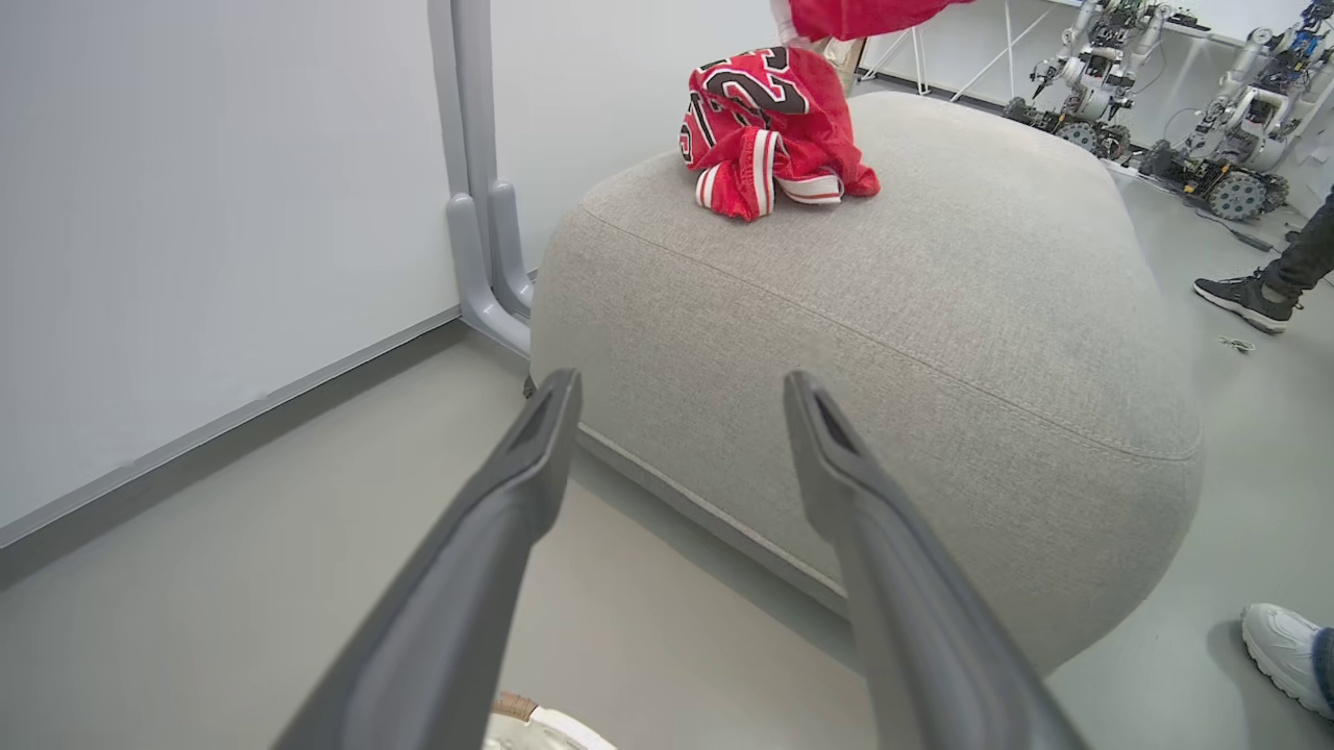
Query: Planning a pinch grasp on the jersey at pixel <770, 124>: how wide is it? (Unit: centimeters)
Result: Somewhere near 15.5 cm.
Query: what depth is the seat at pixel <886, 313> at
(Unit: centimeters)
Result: About 36.3 cm.
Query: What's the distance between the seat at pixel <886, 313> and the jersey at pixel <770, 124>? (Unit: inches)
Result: Around 7.1 in, point to point.
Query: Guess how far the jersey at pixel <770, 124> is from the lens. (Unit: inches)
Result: 16.3 in or so.
